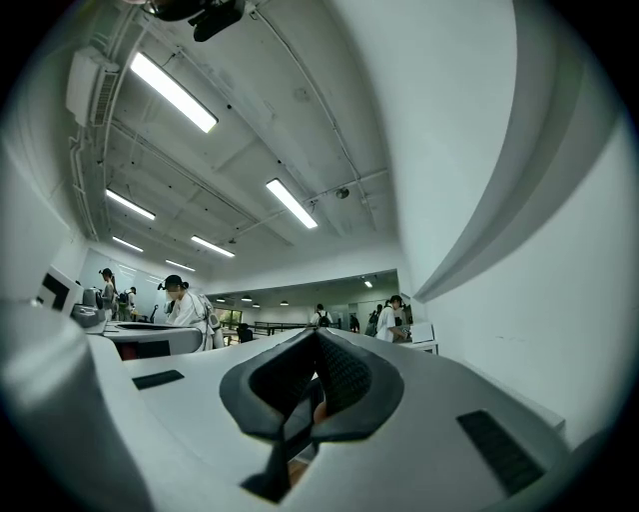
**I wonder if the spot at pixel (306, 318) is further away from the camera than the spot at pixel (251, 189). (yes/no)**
yes

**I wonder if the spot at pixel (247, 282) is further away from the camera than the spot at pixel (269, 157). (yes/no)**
yes

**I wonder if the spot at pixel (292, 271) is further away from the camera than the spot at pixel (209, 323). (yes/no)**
yes

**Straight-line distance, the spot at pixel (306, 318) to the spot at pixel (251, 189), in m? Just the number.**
4.50

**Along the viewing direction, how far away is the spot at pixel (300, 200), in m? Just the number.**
2.73

